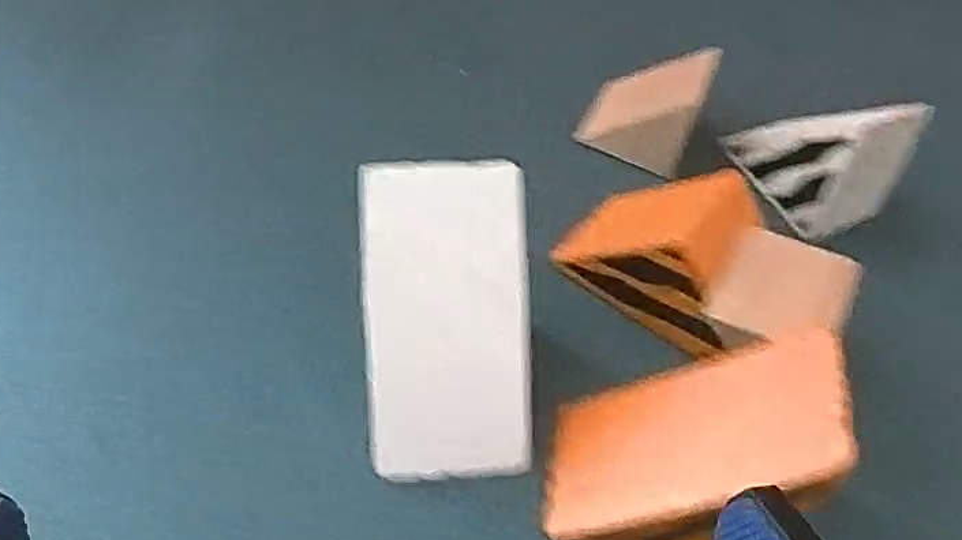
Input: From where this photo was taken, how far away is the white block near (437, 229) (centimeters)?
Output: 15.6 cm
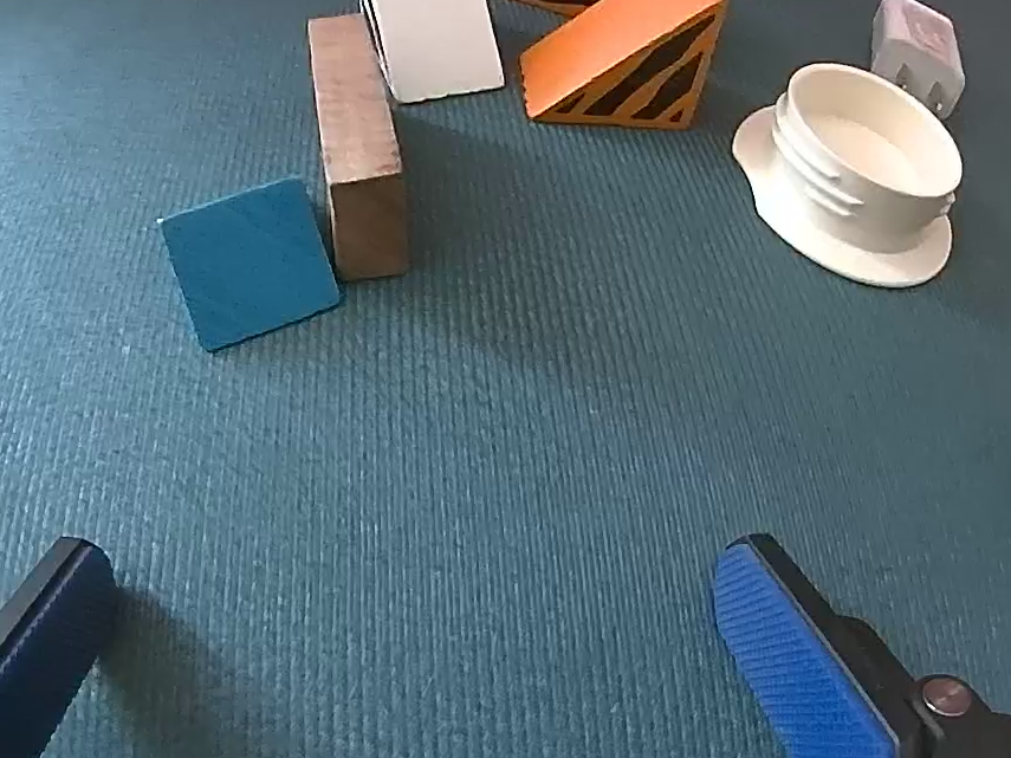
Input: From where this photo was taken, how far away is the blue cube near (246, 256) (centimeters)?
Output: 13.7 cm
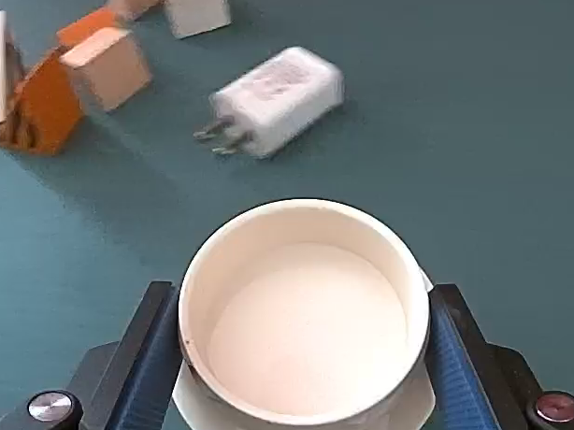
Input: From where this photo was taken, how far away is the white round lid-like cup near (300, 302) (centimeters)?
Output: 12.2 cm
